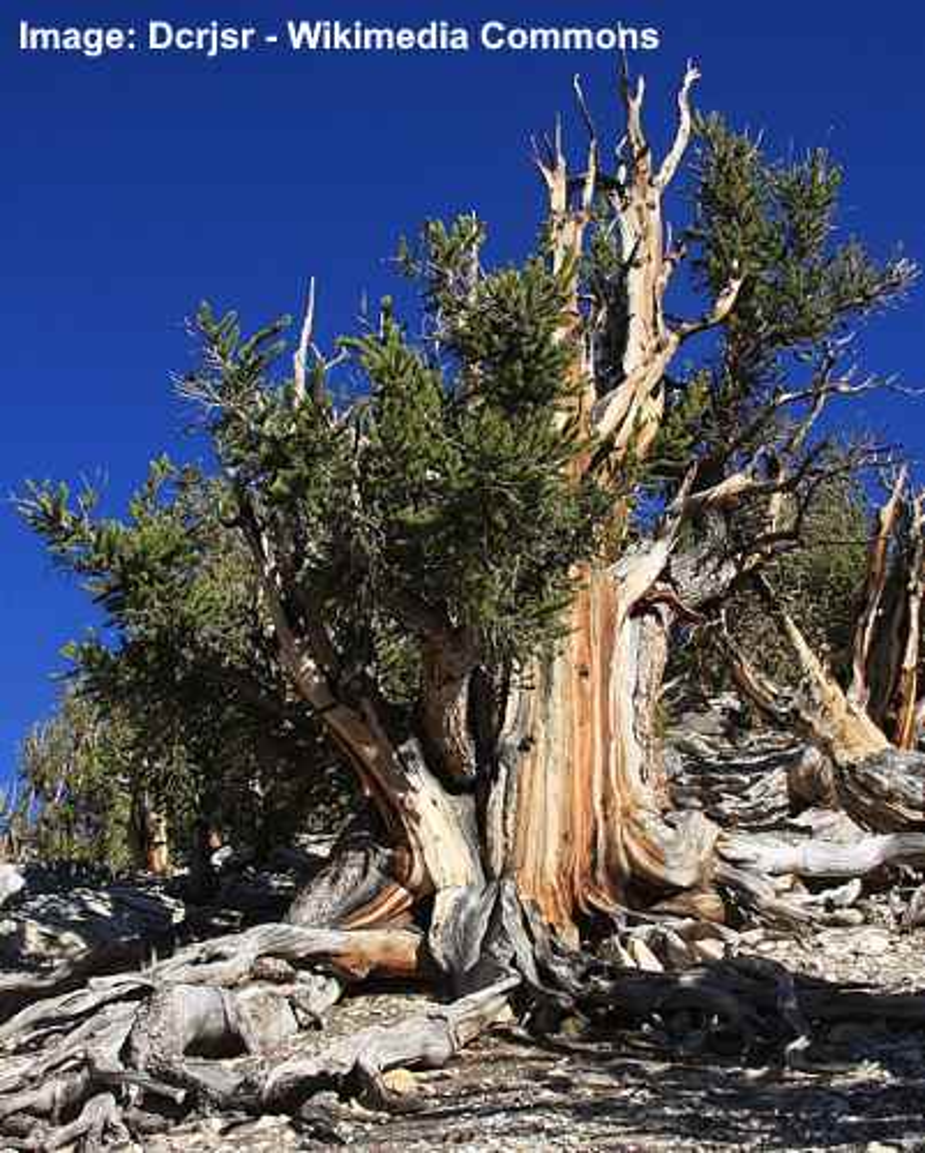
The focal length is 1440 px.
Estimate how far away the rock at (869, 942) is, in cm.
733.6
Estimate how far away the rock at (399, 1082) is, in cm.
559.8
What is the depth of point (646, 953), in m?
6.867
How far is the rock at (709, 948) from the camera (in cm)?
710.9
